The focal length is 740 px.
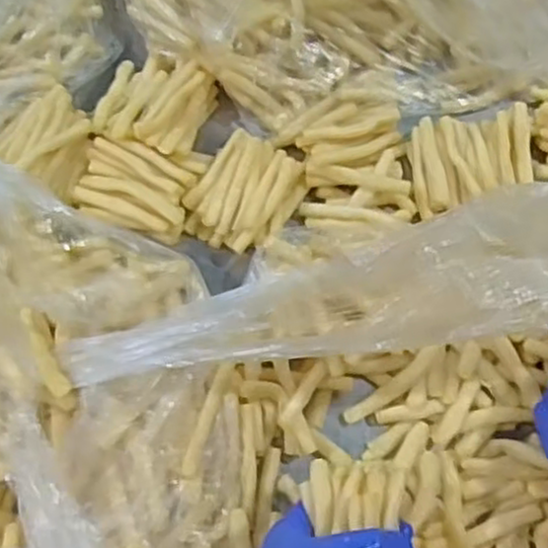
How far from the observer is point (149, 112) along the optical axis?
0.70m

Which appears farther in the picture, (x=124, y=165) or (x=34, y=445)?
(x=124, y=165)

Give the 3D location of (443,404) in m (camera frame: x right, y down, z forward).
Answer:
(0.142, 0.109, 0.637)

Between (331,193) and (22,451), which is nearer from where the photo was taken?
(22,451)

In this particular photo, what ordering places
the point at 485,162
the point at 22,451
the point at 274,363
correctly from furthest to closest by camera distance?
the point at 485,162 → the point at 274,363 → the point at 22,451

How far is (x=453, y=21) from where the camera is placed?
28.46 inches

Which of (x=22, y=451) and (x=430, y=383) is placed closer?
(x=22, y=451)

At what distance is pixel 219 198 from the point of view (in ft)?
2.24

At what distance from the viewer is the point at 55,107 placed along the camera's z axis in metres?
0.70

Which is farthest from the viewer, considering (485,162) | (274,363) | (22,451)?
(485,162)

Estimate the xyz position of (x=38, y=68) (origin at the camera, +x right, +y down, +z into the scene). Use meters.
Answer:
(-0.238, -0.207, 0.730)

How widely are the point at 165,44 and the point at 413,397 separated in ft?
1.39

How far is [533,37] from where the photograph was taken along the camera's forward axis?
72.1 cm

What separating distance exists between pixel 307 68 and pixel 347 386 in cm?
31.4

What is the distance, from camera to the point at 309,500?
53.5 centimetres

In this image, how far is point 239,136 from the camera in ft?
2.33

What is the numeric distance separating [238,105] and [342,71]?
11.2cm

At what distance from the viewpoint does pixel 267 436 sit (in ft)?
2.04

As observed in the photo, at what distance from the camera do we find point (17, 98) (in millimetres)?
707

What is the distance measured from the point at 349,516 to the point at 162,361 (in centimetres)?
17.3

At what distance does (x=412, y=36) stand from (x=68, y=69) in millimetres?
353

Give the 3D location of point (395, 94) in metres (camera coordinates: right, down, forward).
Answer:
(0.120, -0.178, 0.727)

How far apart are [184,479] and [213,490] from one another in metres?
0.03
